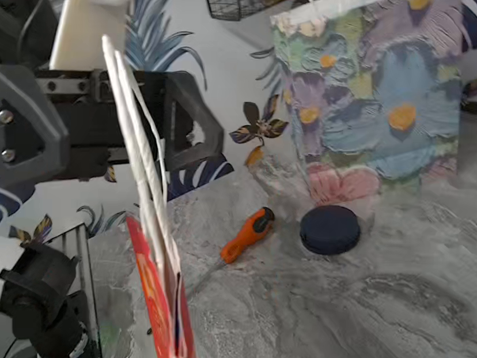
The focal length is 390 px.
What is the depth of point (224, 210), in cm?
70.8
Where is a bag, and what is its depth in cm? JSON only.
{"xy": [367, 46], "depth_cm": 50.8}
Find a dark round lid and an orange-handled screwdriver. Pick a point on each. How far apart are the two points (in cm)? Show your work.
Dark round lid: at (328, 226), depth ≈ 55.3 cm
Orange-handled screwdriver: at (259, 224), depth ≈ 60.5 cm
Offset across the image ≈ 8.9 cm
Depth offset = 60.5 − 55.3 = 5.2 cm
Total distance = √(offset across the image² + depth offset²) = √(8.9² + 5.2²) = 10.3 cm
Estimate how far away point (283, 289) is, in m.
0.52
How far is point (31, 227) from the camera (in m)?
0.78
